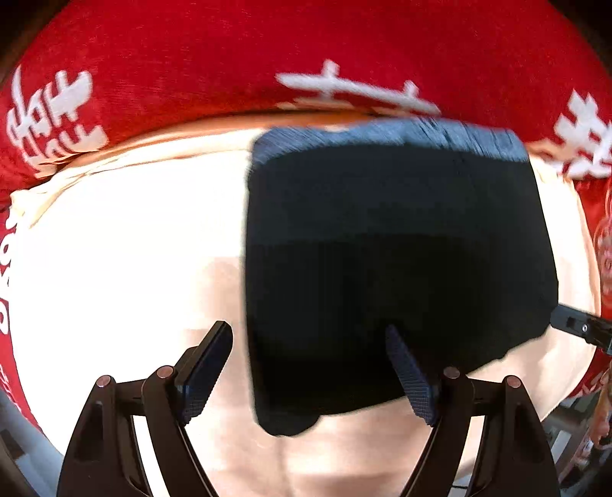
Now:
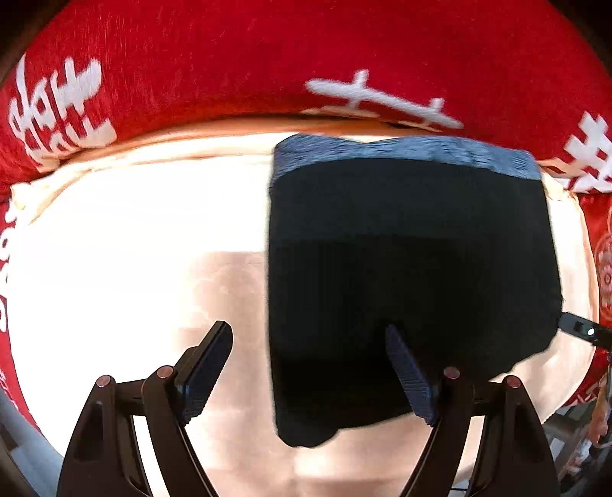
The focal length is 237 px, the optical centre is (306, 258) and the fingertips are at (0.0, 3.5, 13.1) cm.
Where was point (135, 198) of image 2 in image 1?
[126, 198]
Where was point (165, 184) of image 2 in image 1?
[153, 183]
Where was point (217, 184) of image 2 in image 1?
[201, 181]
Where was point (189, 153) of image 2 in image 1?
[175, 153]
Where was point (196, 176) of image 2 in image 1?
[183, 176]
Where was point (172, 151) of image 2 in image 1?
[158, 152]
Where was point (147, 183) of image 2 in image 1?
[137, 184]
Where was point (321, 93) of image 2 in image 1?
[293, 86]
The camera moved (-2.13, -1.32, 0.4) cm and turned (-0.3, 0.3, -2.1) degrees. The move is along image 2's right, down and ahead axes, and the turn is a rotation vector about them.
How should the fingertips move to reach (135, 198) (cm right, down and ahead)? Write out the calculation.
Match in image 1: (126, 198)
Lens distortion: too large to triangulate
Estimated depth ~ 20.9 cm
Right of the camera ~ -19.3 cm
Down from the camera ~ -6.8 cm
Offset = (right, down, depth) - fingertips = (-19.3, -6.8, 20.9) - (0.0, 3.5, 13.1) = (-19.3, -10.3, 7.8) cm
Is that point where the fingertips would close? no
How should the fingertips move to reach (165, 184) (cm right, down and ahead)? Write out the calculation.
Match in image 1: (153, 183)
Lens distortion: too large to triangulate
Estimated depth ~ 21.6 cm
Right of the camera ~ -15.4 cm
Down from the camera ~ -8.1 cm
Offset = (right, down, depth) - fingertips = (-15.4, -8.1, 21.6) - (0.0, 3.5, 13.1) = (-15.4, -11.6, 8.5) cm
Is that point where the fingertips would close? no
